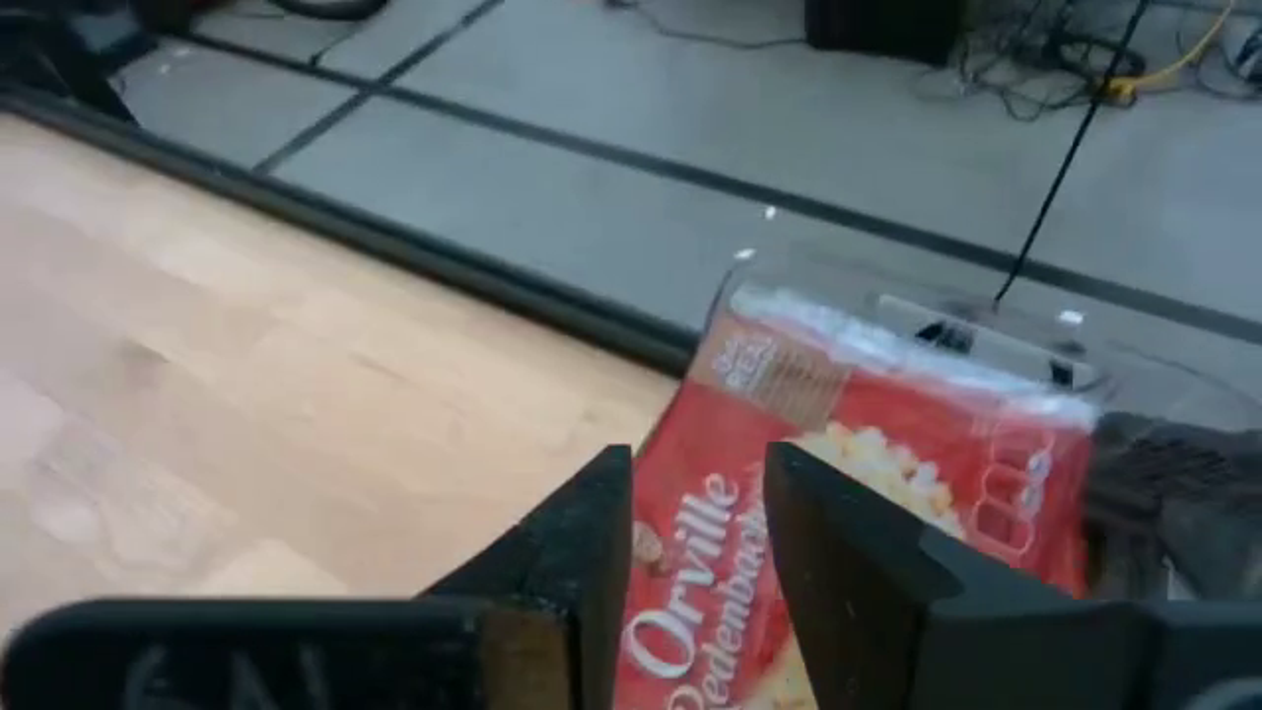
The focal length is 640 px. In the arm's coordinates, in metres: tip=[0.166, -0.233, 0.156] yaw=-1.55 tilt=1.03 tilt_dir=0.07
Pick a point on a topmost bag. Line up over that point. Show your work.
Topmost bag: pixel (911, 428)
Going straight down, the gripper lands at: (693, 591)
Offset right in the picture: about 0.062 m
Offset up in the picture: about 0.041 m
Picture right, in the arm's axes = (cos(yaw), sin(yaw)) = (cos(-1.55), sin(-1.55)) = (0.021, -1.000)
Picture up, in the arm's axes = (-sin(yaw), cos(yaw)) = (1.000, 0.021)
Move = offset right * picture right + offset up * picture up = 0.062 * (0.021, -1.000) + 0.041 * (1.000, 0.021) = (0.042, -0.061) m
Goal = tip + move = (0.166, -0.233) + (0.042, -0.061) = (0.208, -0.294) m
Length of the move = sqrt(0.042^2 + (-0.061)^2) = 0.074 m
Lined up before moving (within 0.02 m)? 0.074 >= 0.02, so no
